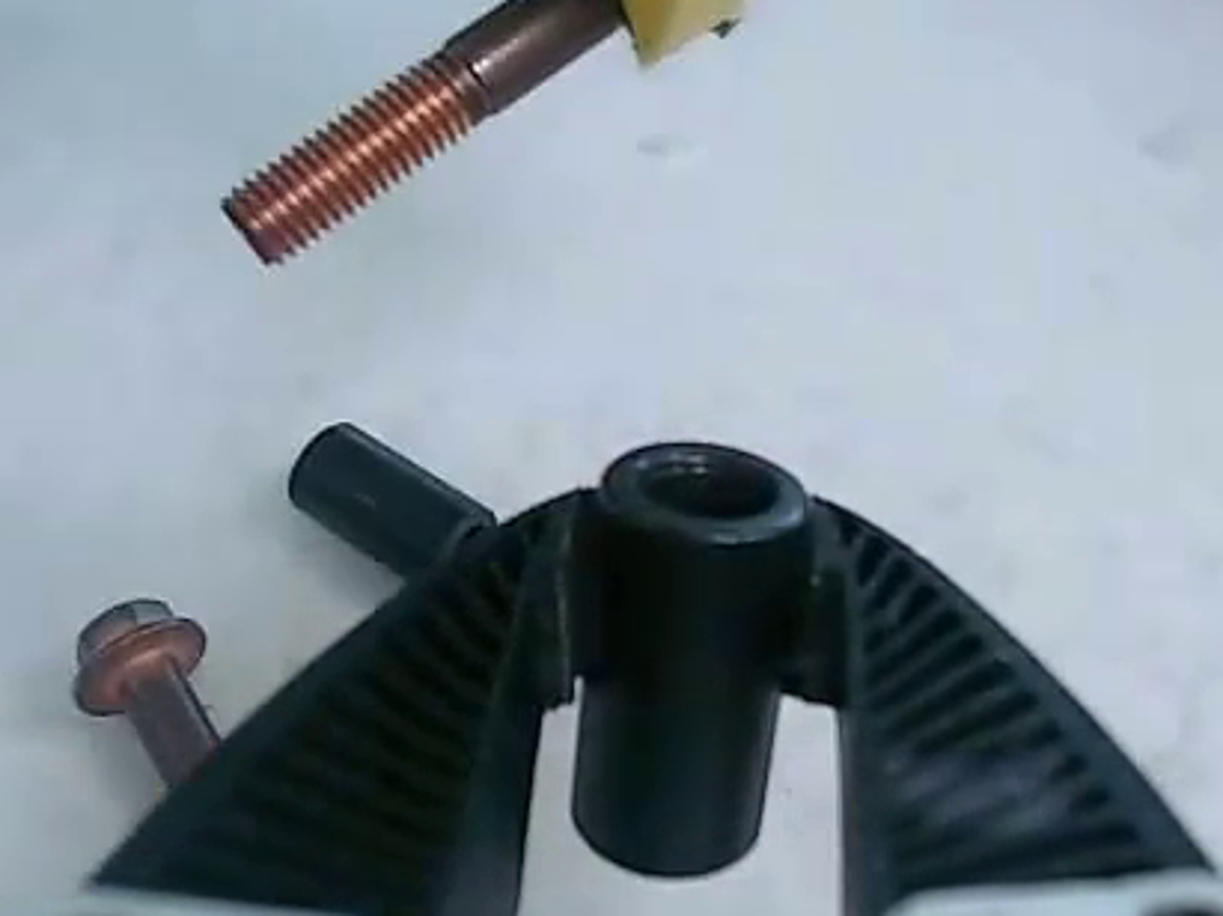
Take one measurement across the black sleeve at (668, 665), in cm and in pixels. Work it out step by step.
Physical span ~ 4.4 cm
Endpoints: (622, 867), (720, 447)
Span in pixels = sqrt((720 - 622)**2 + (867 - 447)**2) = 431 px
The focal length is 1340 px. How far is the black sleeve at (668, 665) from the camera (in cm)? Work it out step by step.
Distance = focal length * physical span / span in pixels = 1340 * 4.4 / 431 = 13.7 cm
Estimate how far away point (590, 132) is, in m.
0.335
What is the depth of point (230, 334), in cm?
27.1
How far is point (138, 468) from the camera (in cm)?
24.6
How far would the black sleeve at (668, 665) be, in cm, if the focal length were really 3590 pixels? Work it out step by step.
Distance = focal length * physical span / span in pixels = 3590 * 4.4 / 431 = 36.6 cm
